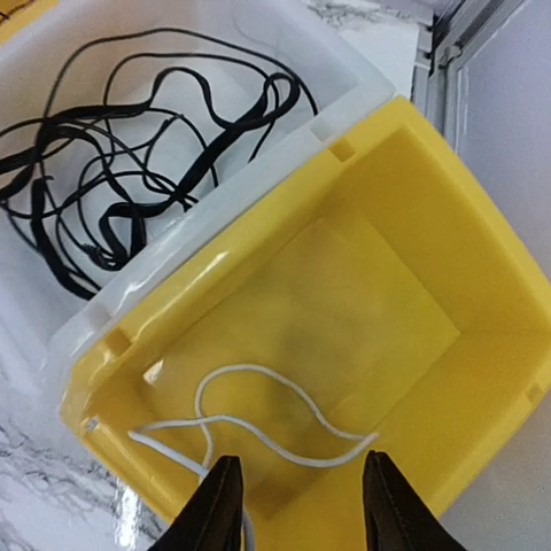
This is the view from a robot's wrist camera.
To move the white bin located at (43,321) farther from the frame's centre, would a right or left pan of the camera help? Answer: right
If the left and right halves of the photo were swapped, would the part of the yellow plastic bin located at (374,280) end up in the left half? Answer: yes
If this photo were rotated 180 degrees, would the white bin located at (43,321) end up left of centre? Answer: no
